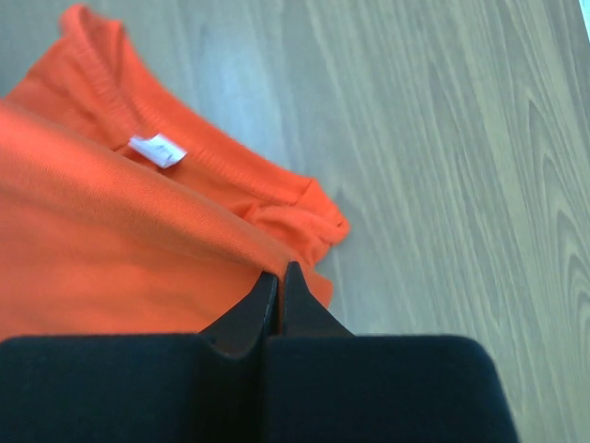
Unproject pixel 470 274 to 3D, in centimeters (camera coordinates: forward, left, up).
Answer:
(28.0, -13.3, -4.0)

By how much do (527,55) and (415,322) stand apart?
232mm

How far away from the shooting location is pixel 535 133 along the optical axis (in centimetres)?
29.3

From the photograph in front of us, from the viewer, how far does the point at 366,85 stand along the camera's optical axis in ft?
0.921

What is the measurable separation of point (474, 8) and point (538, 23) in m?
0.056

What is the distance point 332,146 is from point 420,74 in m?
0.091

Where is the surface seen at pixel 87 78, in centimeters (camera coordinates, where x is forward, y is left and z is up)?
(24.4, 13.7, 9.4)

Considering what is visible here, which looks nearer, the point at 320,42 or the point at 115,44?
the point at 115,44

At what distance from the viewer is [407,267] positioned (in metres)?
0.276

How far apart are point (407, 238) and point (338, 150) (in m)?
0.083

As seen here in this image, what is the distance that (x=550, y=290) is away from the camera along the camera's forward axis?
0.286m

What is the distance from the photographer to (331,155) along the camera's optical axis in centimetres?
27.5

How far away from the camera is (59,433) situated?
29 millimetres

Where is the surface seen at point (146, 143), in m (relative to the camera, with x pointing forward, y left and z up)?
(0.246, 0.099, 0.052)

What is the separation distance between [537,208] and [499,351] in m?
0.116

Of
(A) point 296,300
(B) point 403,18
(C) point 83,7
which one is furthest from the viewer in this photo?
(B) point 403,18

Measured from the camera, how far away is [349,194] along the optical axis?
0.900ft

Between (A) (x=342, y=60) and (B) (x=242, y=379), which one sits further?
(A) (x=342, y=60)

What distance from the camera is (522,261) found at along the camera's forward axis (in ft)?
0.936

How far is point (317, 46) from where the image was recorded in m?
0.278

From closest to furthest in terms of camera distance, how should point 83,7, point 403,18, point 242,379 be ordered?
point 242,379
point 83,7
point 403,18

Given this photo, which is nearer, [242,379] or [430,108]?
[242,379]

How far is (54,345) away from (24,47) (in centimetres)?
30.9
